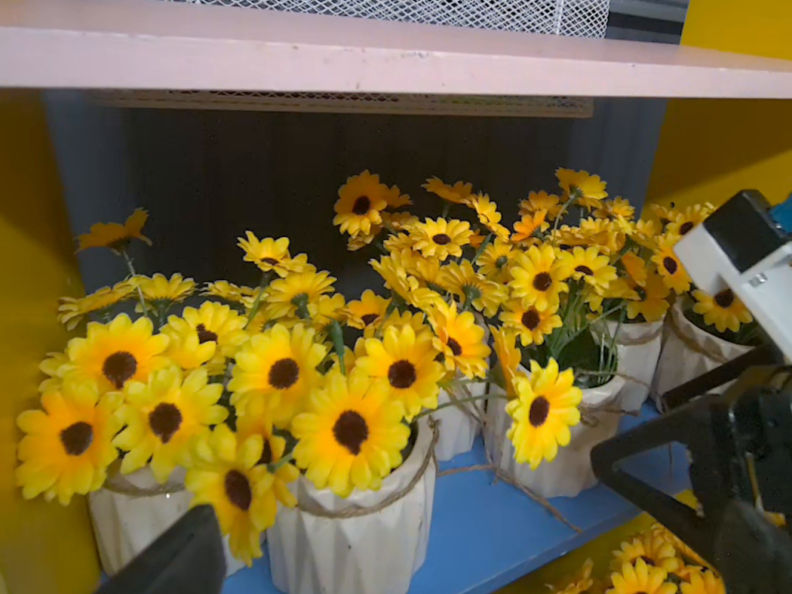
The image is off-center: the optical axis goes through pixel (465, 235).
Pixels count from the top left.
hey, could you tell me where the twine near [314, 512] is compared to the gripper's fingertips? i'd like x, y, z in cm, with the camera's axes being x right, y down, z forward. -7.2, 6.9, 14.2
